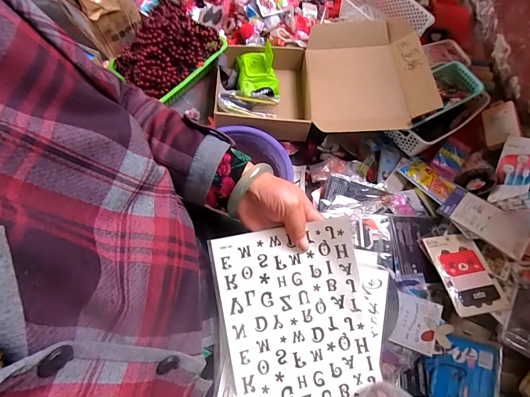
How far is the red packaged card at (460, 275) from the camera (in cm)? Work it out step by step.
Endpoints: (447, 235), (485, 313)
Real span ≈ 19.6 cm
Span in the image = √((485 − 447)² + (313 − 235)²) = 87 px
Focal length ≈ 310 px
Distance from the camera = focal length × real span ÷ span in the image = 310 × 19.6 ÷ 87 = 69.8 cm
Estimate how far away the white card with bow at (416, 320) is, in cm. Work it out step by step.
Endpoints: (394, 328), (451, 346)
Real span ≈ 12.4 cm
Span in the image = √((451 − 394)² + (346 − 328)²) = 60 px
Distance from the camera = focal length × real span ÷ span in the image = 310 × 12.4 ÷ 60 = 64.1 cm
